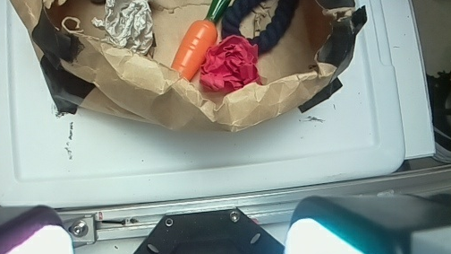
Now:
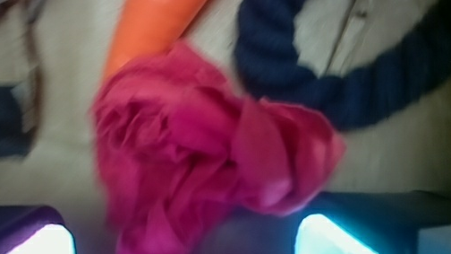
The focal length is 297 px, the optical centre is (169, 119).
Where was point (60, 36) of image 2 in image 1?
[164, 61]
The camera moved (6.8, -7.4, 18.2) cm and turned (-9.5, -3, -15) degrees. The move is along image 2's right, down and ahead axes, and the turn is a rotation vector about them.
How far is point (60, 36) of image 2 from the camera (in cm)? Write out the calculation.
Same point in image 1: (164, 61)
Lens distortion: small
With the camera's turn undone = (164, 61) rotated by (9.5, 3, 15) degrees = (202, 11)
Shift in x = 202 - 60 = 142 px
Pixels from centre = 202 - 169 = 33 px
Depth = (focal length * move right - pixels from centre * move ahead) / shift = (297 * 6.8 - 33 * 18.2) / 142 = (2019.6 - 600.6) / 142 = 1419 / 142 = 10.0 cm
